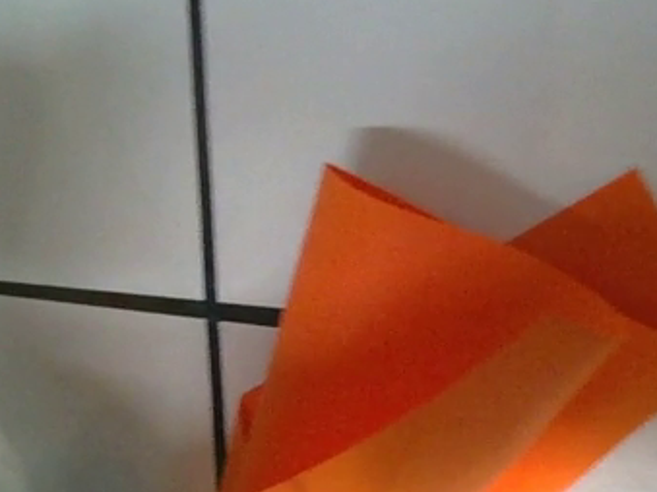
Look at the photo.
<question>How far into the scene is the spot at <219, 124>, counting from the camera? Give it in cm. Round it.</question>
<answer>About 16 cm.</answer>
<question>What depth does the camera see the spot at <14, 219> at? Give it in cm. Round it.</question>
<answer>About 20 cm.</answer>
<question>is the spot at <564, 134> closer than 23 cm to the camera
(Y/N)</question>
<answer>Y.</answer>
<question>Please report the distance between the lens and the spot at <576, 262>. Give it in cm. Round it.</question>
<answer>About 12 cm.</answer>
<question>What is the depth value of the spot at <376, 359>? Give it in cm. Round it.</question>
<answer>About 13 cm.</answer>
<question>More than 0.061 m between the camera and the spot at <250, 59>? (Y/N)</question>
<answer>Y.</answer>
